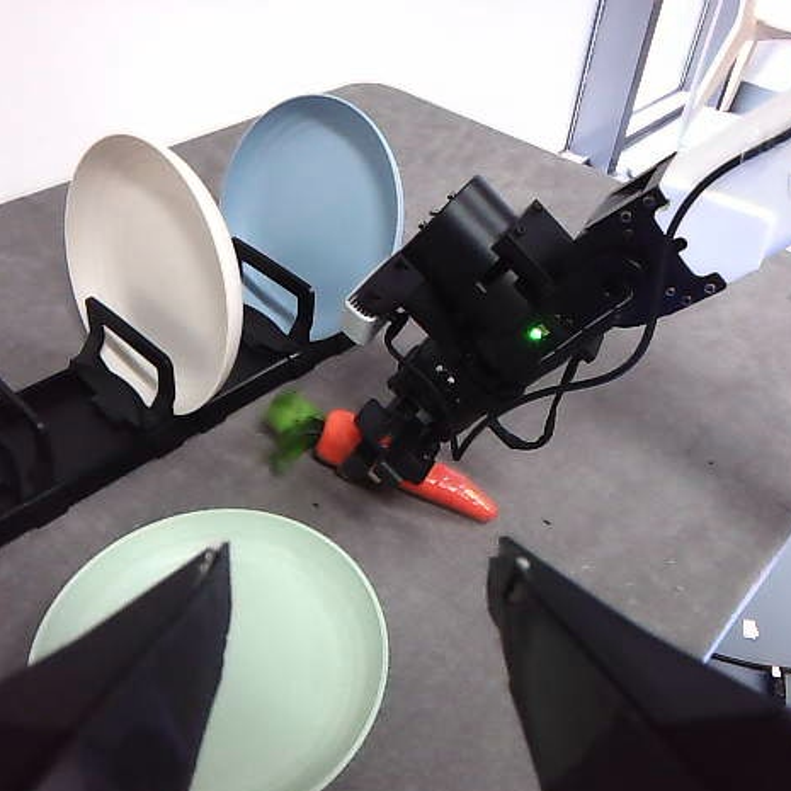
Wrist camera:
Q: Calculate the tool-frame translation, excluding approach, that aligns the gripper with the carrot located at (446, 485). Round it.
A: right 6 cm and down 17 cm
